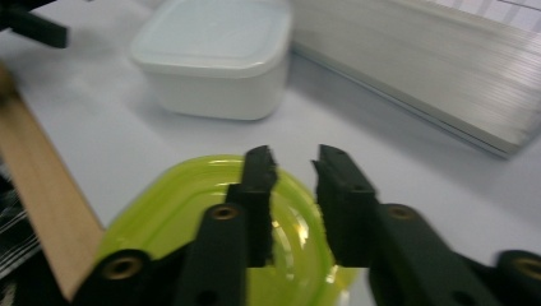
Prompt: What's the 3D distance the spot at pixel x=356, y=15 to the white square lidded container at x=217, y=58, in centimetres? Format: JSON
Response: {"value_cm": 19.1}

Prompt: Find the depth of the white square lidded container at x=217, y=58. Measure in centimetres. Format: JSON
Response: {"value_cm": 20.0}

Prompt: The spot at pixel x=356, y=15 closer than the spot at pixel x=75, y=228? Format: JSON
Response: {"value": false}

Prompt: how far is it the spot at pixel x=398, y=128 to the spot at pixel x=359, y=284
Measure in centimetres. Format: JSON
Response: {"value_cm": 13.1}

